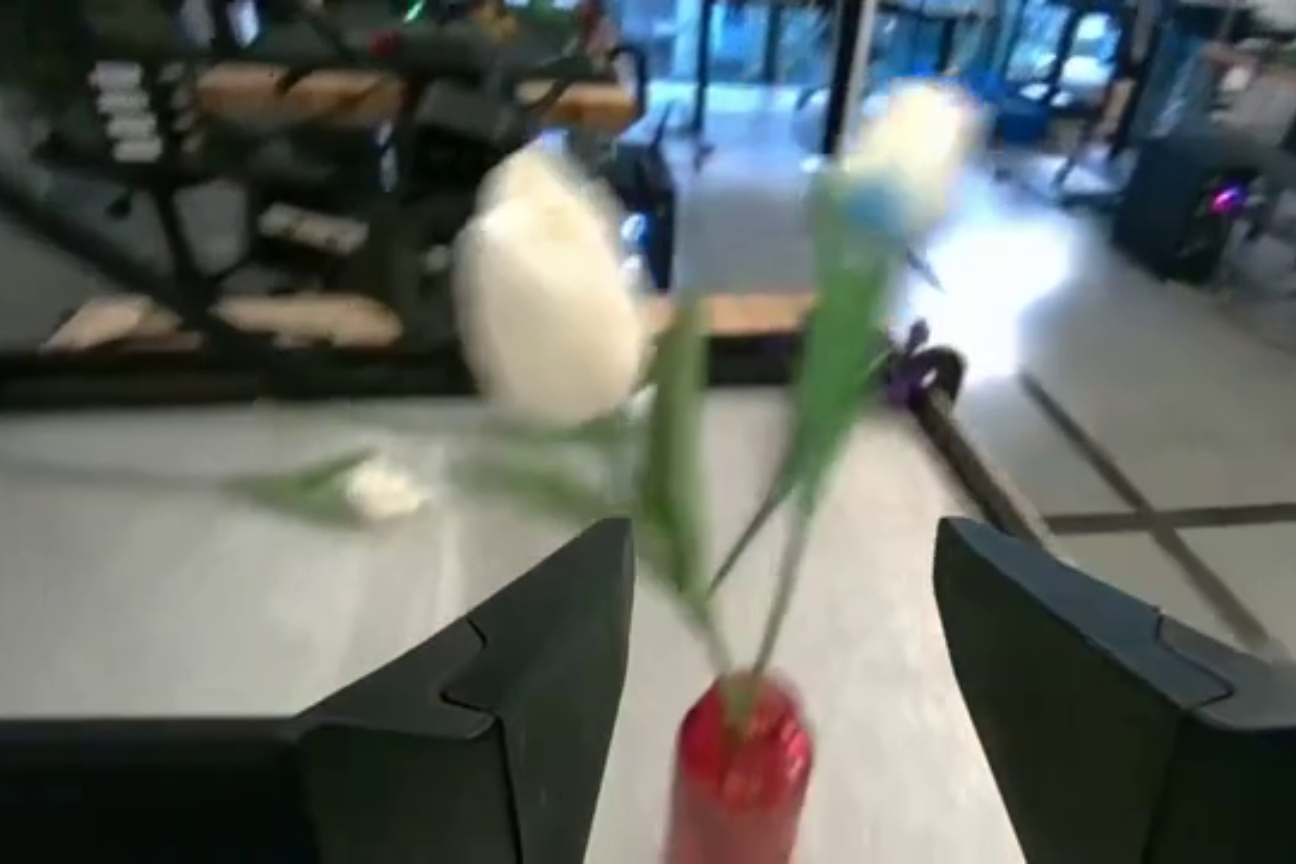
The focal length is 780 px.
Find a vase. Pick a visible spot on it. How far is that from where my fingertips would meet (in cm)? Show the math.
Where the fingertips would meet: pixel (805, 556), depth ≈ 10.9 cm
Vase: pixel (740, 750), depth ≈ 26.4 cm
Forward = object depth - fingertip depth = 26.4 - 10.9 = 15.5 cm
Right of the fingertips ≈ -0.7 cm
Down from the fingertips ≈ 9.2 cm
Straight-line distance = √(forward² + right² + down²) = √(15.5² + (-0.7)² + 9.2²) = 18.0 cm
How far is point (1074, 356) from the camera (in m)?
2.504
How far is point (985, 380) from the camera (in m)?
2.327
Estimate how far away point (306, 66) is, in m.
1.409
